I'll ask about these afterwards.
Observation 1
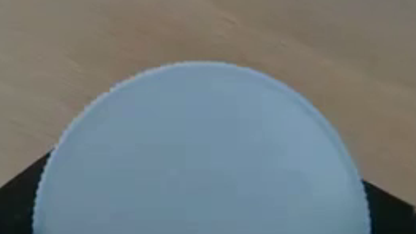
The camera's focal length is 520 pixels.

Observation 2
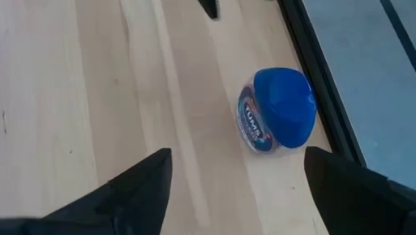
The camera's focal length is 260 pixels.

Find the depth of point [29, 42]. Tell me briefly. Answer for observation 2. About 27.7 cm from the camera.
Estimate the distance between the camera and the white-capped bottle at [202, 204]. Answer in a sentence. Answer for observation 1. It's 7.0 cm away.
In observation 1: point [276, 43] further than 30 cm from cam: no
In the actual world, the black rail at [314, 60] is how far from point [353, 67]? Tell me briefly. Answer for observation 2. About 114.6 cm.
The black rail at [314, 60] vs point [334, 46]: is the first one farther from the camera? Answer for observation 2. no
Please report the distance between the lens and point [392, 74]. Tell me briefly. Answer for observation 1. About 15.3 cm.
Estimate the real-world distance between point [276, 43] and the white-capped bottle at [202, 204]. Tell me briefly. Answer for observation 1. About 8.6 cm.
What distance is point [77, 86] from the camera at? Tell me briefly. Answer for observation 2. Looks like 27.0 cm.
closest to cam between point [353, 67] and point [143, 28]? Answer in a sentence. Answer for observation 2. It looks like point [143, 28] is nearer.
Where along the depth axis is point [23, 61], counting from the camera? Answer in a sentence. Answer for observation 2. Point [23, 61] sits about 27.0 cm away.
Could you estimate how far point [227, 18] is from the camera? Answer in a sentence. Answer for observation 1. I'd say 14.3 cm.
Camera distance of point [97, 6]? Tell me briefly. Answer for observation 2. Depth: 29.9 cm.
